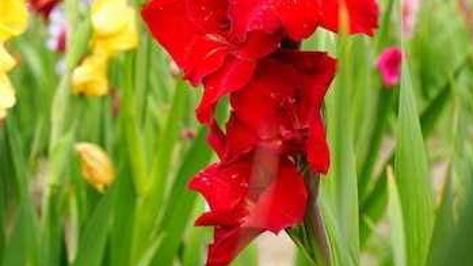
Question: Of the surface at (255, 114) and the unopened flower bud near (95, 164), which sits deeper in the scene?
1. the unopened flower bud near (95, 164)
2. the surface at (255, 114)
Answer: 1.

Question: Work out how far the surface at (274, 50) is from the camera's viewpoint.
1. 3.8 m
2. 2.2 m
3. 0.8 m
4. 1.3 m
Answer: 3.

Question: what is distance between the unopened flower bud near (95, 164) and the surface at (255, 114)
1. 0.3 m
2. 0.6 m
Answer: 2.

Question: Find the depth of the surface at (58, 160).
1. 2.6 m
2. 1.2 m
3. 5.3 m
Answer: 2.

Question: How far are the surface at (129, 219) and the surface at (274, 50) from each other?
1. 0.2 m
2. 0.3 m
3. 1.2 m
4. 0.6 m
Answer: 4.

